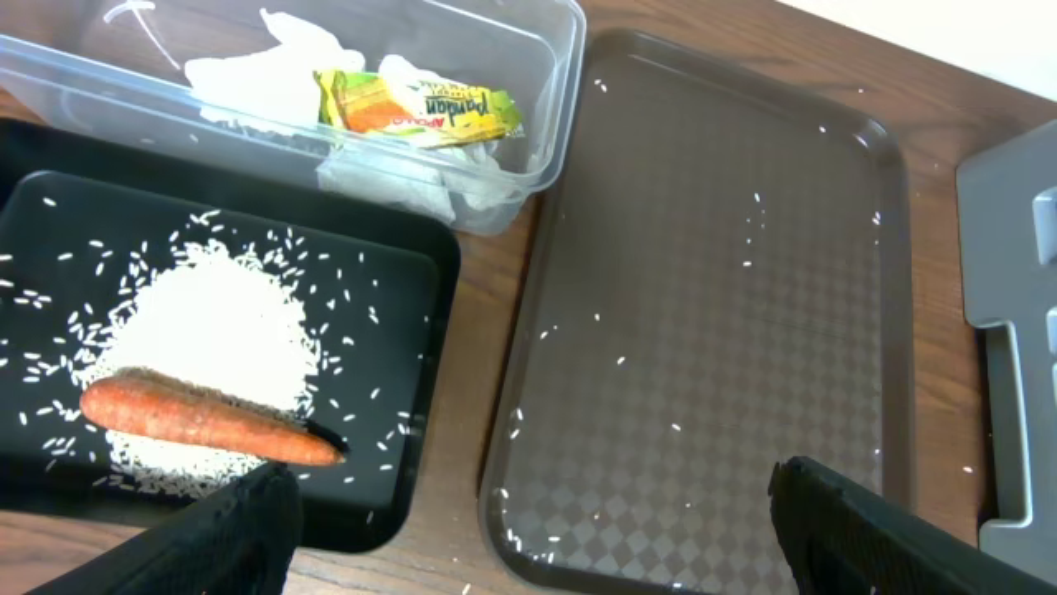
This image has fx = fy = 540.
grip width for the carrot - 0.9 inches.
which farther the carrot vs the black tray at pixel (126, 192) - The black tray.
